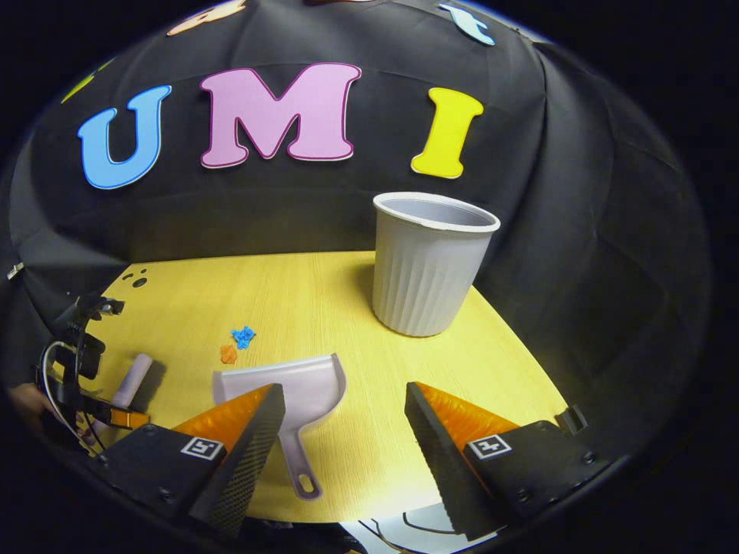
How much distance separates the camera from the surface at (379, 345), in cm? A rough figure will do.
The surface at (379, 345) sits about 44 cm away.
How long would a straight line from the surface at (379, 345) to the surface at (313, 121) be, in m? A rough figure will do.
Close to 0.55 m.
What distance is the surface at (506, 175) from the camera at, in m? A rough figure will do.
0.59 m from the camera.
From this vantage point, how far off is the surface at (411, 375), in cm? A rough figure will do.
Looks like 37 cm.
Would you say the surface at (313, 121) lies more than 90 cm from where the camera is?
Nope.
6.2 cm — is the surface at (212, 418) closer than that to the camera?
Nope.
